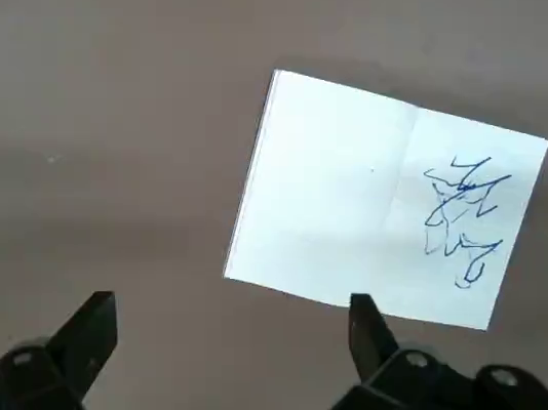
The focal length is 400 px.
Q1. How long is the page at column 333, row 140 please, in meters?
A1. 0.210

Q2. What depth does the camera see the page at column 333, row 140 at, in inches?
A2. 14.9

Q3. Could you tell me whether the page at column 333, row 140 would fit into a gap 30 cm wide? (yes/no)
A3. yes

